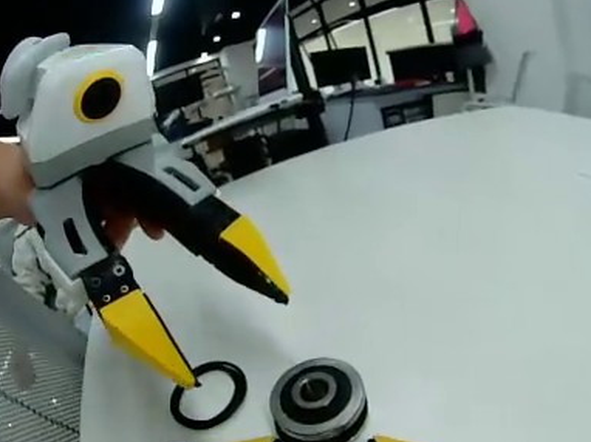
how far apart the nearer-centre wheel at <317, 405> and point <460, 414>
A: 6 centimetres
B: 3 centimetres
A: 6 centimetres
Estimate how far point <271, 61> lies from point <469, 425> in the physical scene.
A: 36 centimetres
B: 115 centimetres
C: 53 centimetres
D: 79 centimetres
D: 79 centimetres
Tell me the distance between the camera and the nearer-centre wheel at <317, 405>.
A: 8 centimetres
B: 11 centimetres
B: 11 centimetres
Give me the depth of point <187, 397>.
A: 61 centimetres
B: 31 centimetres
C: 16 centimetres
C: 16 centimetres
